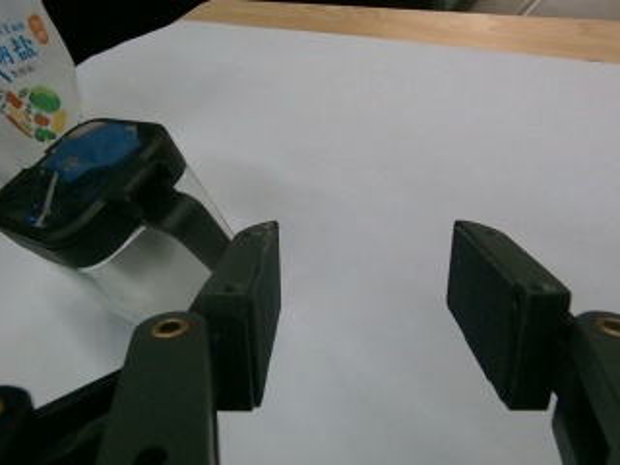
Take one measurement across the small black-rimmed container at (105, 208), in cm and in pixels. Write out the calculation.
Actual span ≈ 6.9 cm
Edge pixels: (75, 274), (169, 138)
Span in pixels = √((169 - 75)² + (274 - 138)²) = 165 px
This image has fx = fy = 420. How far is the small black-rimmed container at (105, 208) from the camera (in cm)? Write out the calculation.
Distance from the camera = focal length × actual span / span in pixels = 420 × 6.9 / 165 = 17.6 cm
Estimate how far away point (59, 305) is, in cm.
26.2
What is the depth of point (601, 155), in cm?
23.1
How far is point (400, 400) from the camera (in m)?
0.18
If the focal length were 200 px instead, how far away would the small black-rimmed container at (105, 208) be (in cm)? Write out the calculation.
Distance from the camera = focal length × actual span / span in pixels = 200 × 6.9 / 165 = 8.4 cm
